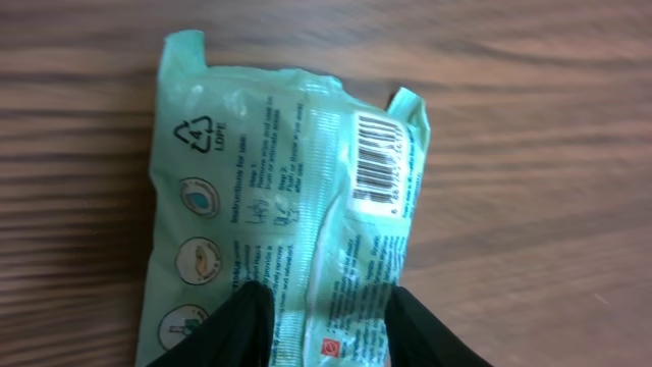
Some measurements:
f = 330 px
Which is the more faraway one, the point at (49,37) or the point at (455,30)?

point at (455,30)

dist the point at (102,47) to the point at (279,206)? [cm]

6.8

What distance separates the point at (279,206) from the camera? [cm]

8.7

What is the true 3D distance from the point at (287,44) to the point at (49,37)? [cm]

6.5

Find the depth of the point at (287,44). [cm]

10.4

How far does the point at (486,152) lie from the point of view of this shot? [cm]

12.8

Please report the distance between the lens and the point at (102,47). [cm]

9.3

